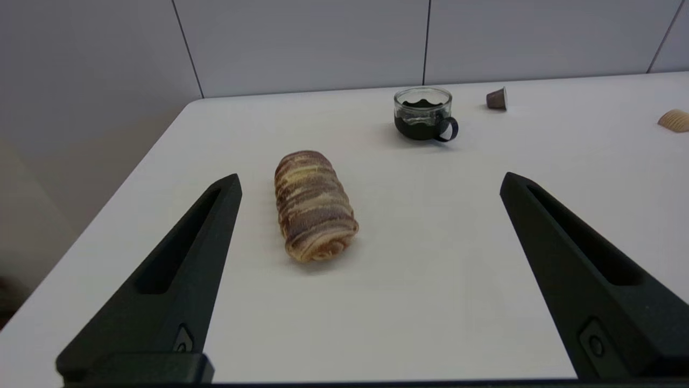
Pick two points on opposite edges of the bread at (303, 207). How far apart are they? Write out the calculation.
True size ≈ 6.6 cm
Edges: (278, 214), (346, 196)
Apparent size = √((346 - 278)² + (214 - 196)²) = 70 px
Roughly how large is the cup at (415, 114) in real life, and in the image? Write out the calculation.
True size ≈ 7.1 cm
Edges: (394, 114), (450, 114)
Apparent size = 450 - 394 = 56 px
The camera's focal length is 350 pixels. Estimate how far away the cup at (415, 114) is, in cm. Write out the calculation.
Distance = focal length × true size / apparent size = 350 × 7.1 / 56 = 44.4 cm
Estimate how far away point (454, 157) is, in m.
0.437
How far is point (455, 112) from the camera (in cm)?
53.5
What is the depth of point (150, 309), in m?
0.069
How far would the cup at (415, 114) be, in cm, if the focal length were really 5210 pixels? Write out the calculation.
Distance = focal length × true size / apparent size = 5210 × 7.1 / 56 = 660.6 cm
